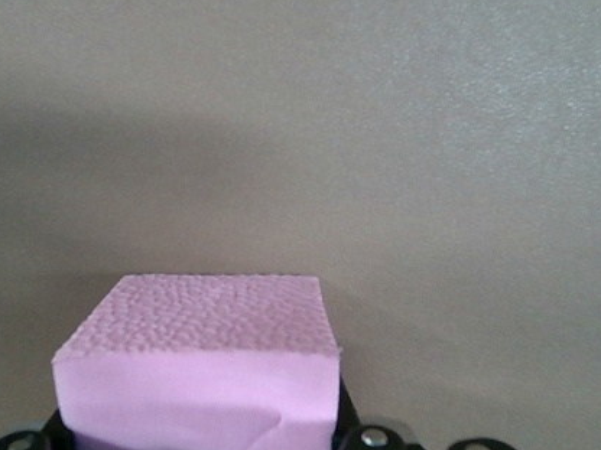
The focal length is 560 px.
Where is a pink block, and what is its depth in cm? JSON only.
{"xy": [197, 382], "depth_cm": 11.2}
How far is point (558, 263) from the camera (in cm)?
16.8
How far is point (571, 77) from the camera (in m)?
0.16
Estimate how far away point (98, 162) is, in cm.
17.1
